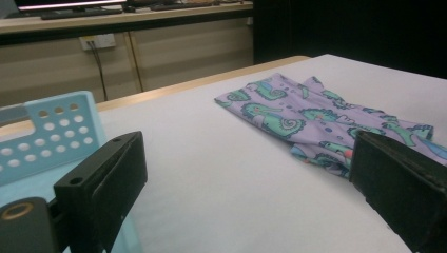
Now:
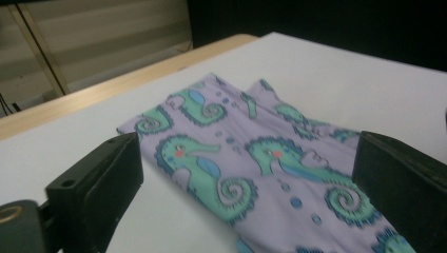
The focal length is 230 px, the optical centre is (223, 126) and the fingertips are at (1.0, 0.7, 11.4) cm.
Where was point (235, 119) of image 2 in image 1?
[293, 98]
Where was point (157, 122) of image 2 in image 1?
[240, 96]
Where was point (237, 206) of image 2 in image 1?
[293, 129]
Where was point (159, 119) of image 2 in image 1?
[241, 95]
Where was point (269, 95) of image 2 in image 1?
[318, 85]
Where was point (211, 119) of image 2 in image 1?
[276, 97]
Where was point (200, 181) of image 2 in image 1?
[271, 120]
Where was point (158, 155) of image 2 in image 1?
[243, 110]
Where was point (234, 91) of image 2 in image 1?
[293, 83]
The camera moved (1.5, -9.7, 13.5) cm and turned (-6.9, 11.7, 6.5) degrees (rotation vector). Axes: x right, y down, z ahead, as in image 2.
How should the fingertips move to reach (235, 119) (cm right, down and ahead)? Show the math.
Same point in image 1: (293, 98)
Lens distortion: small
Corrected for the turn = (293, 98) rotated by (6.9, -11.7, -6.5) degrees = (240, 66)
Parallax in y = 66 - 119 = -53 px
Pixels from centre = 66 - 126 = -60 px
Depth = (focal length × move down - pixels from centre × move ahead) / parallax = (230 × (-9.7) - (-60) × 13.5) / (-53) = (-2231 - (-810)) / (-53) = -1421 / (-53) = 26.8 cm
Right of the camera = (x - centre x) × depth / focal length = (235 - 223) × 26.8 / 230 = 1.4 cm
Down from the camera = (y - centre y) × depth / focal length = (119 - 126) × 26.8 / 230 = -0.8 cm
From the fingertips = (right, down, depth) - fingertips = (1.4, -0.8, 26.8) - (1.0, 0.7, 11.4) = (0.4, -1.5, 15.4) cm
Between the fingers? no
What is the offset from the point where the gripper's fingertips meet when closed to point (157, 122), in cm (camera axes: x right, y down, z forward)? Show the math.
Same point in image 1: (240, 96)
Lens distortion: small
Corrected for the turn = (240, 96) rotated by (6.9, -11.7, -6.5) degrees = (187, 68)
Parallax in y = 68 - 122 = -54 px
Pixels from centre = 68 - 126 = -58 px
Depth = (focal length × move down - pixels from centre × move ahead) / parallax = (230 × (-9.7) - (-58) × 13.5) / (-54) = (-2231 - (-783)) / (-54) = -1448 / (-54) = 26.8 cm
Right of the camera = (x - centre x) × depth / focal length = (157 - 223) × 26.8 / 230 = -7.7 cm
Down from the camera = (y - centre y) × depth / focal length = (122 - 126) × 26.8 / 230 = -0.5 cm
From the fingertips = (right, down, depth) - fingertips = (-7.7, -0.5, 26.8) - (1.0, 0.7, 11.4) = (-8.7, -1.2, 15.4) cm
Between the fingers? no
